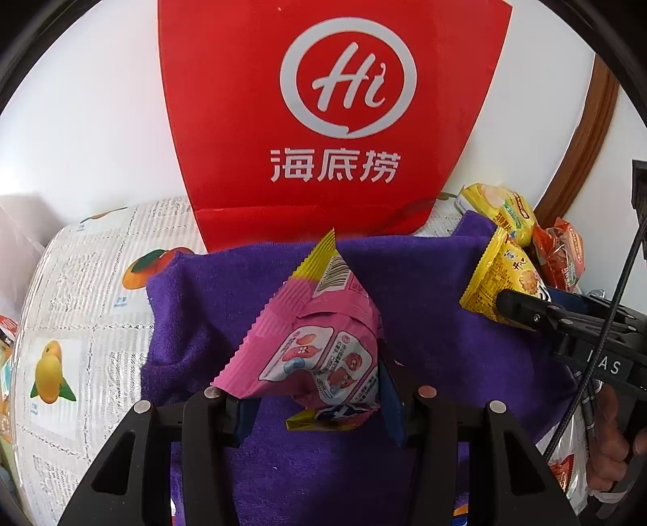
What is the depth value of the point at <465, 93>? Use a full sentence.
The distance between the lens and the point at <465, 93> is 11.5 cm.
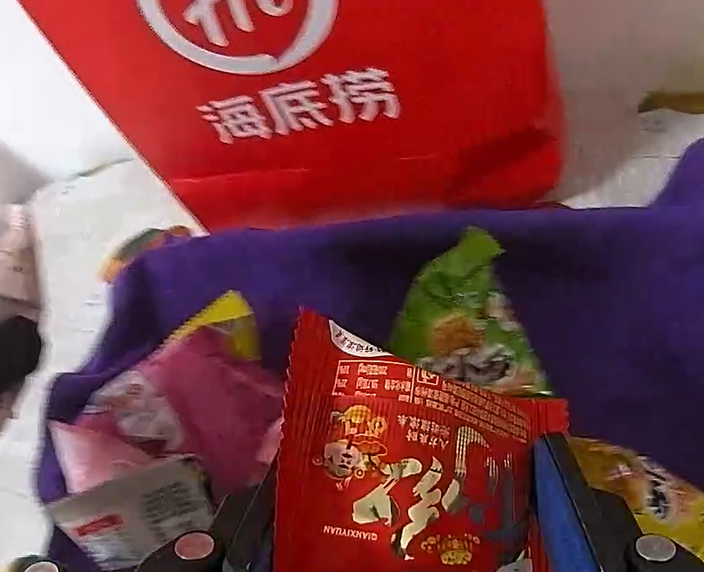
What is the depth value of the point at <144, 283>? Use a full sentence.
The distance between the lens and the point at <144, 283> is 29.1 cm.
